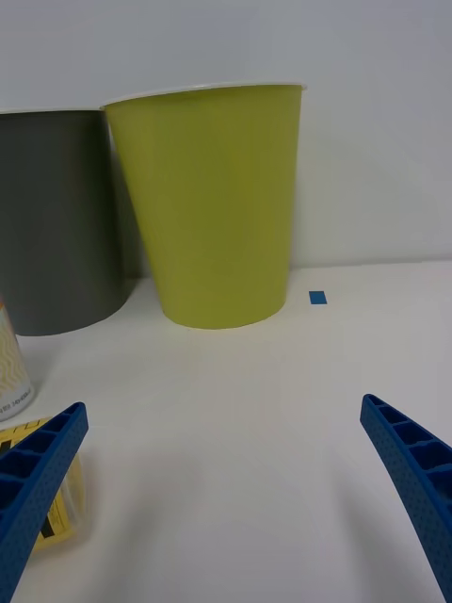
In reality, the light green bin is 0.163 metres wide.
The picture puts the light green bin at a depth of 0.332 metres.
